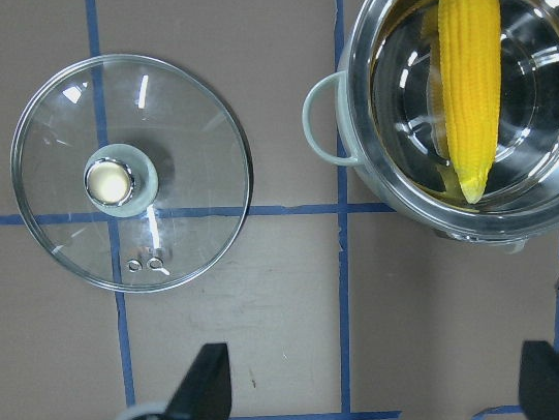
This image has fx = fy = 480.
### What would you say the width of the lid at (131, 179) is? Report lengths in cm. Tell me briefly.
The real-world width of the lid at (131, 179) is close to 23.8 cm.

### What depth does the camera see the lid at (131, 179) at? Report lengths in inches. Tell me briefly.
In camera coordinates, the lid at (131, 179) has a depth of 17.2 in.

